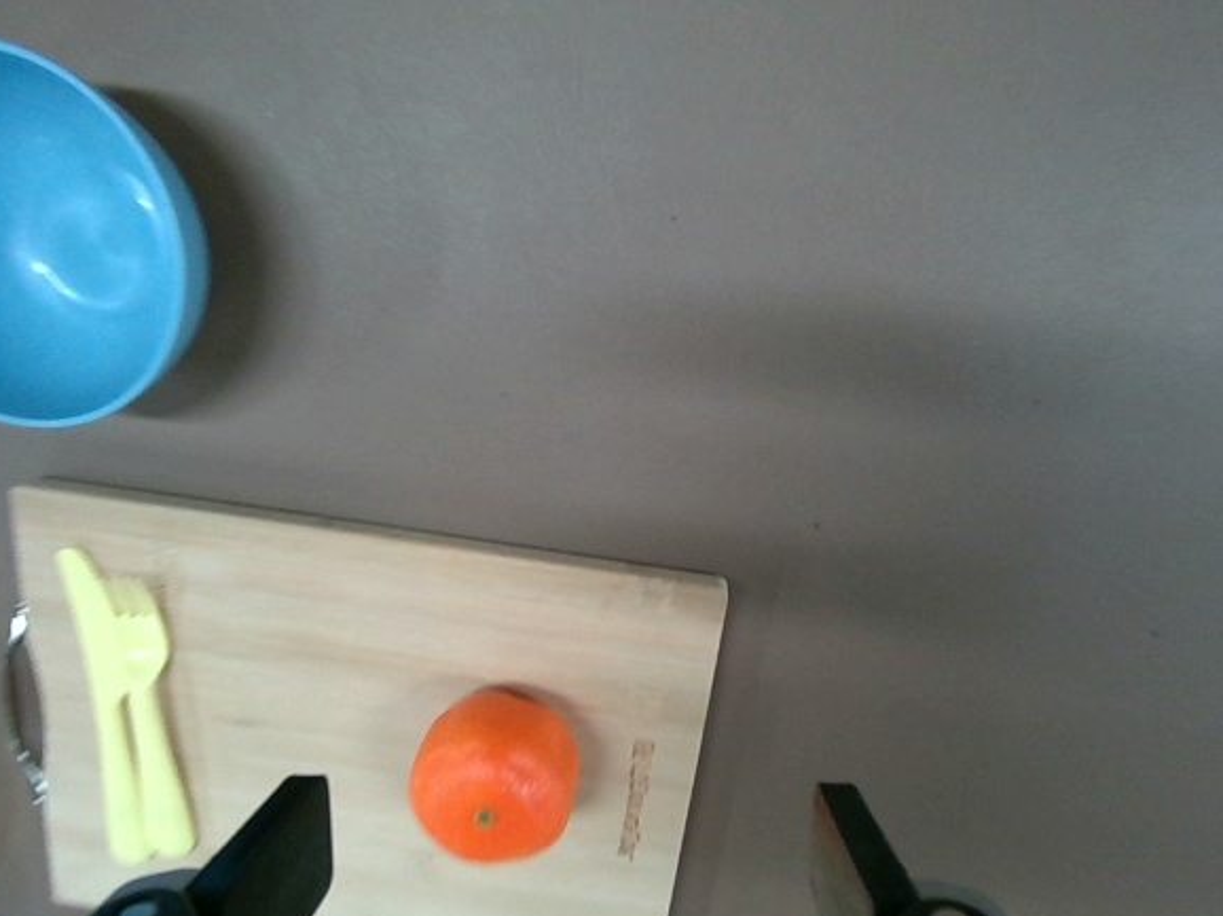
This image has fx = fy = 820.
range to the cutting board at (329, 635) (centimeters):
38.4
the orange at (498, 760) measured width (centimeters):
7.0
